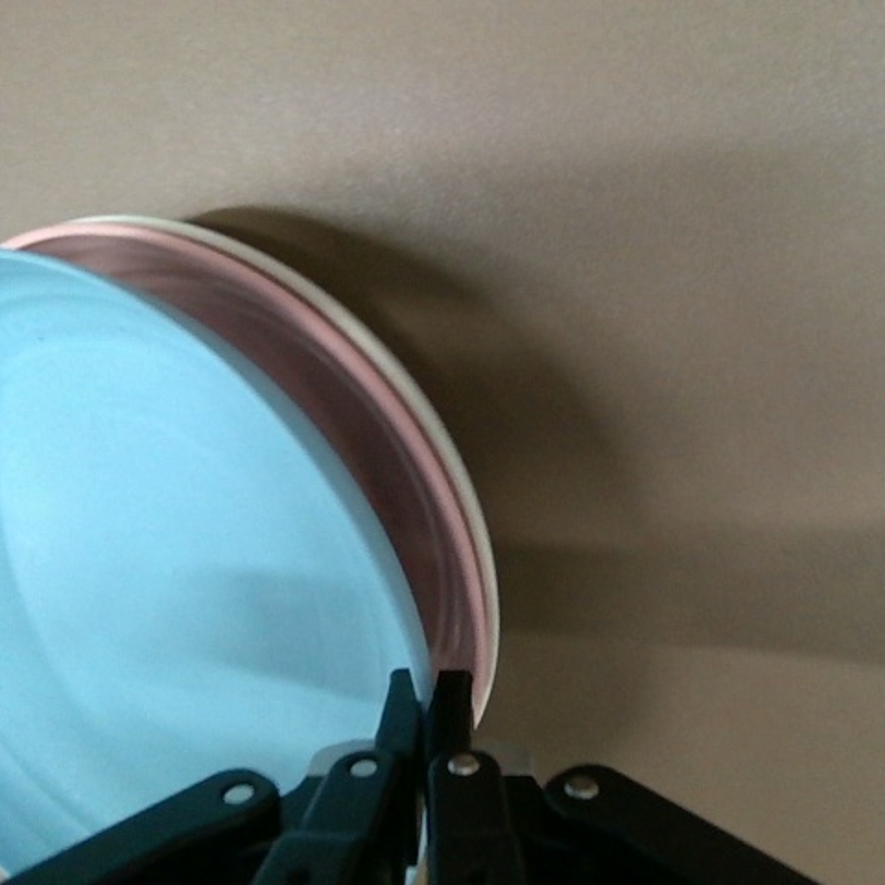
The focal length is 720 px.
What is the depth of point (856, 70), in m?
0.136
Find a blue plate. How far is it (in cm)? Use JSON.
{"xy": [150, 594], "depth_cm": 19.7}
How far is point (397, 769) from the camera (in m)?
0.117
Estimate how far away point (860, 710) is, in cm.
18.6
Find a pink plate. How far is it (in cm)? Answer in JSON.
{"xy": [314, 349], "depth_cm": 15.6}
